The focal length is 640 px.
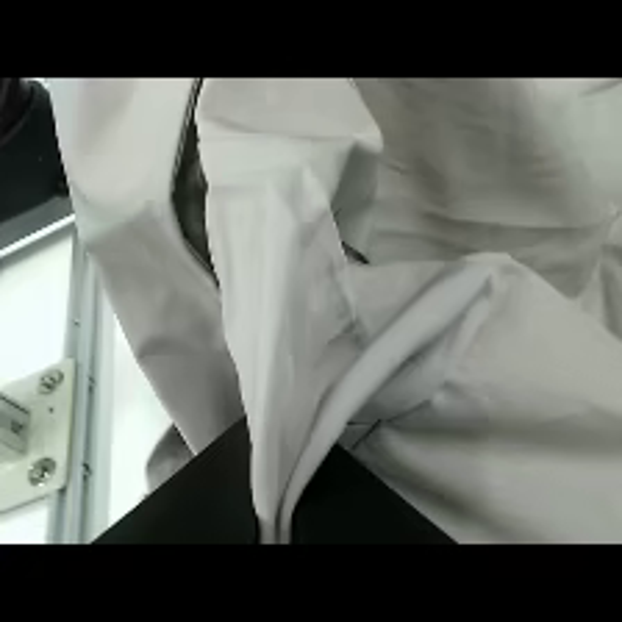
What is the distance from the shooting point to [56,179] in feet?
2.04

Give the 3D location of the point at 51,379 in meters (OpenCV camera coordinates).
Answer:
(-0.168, 0.026, 0.491)

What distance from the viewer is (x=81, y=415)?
46.1 cm

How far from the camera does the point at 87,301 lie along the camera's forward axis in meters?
0.54

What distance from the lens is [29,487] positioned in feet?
1.46

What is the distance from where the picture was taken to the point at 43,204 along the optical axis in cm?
63.0

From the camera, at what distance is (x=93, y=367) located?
48.8 cm

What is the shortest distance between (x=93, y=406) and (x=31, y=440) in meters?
0.05

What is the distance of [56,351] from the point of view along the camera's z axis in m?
0.52

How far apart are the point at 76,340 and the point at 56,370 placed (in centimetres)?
3.2

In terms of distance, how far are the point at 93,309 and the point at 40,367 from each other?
6.3 cm

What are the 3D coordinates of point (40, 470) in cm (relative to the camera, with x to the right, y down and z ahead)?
(-16.1, 8.8, 44.7)

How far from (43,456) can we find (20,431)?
0.04m

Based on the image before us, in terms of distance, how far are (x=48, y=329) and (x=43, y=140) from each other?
0.19 meters

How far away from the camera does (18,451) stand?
0.47m

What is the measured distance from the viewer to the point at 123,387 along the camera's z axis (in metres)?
0.46

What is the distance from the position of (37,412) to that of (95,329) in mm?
80

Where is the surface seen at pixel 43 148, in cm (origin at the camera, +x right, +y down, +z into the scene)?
(-21.4, -18.7, 60.4)
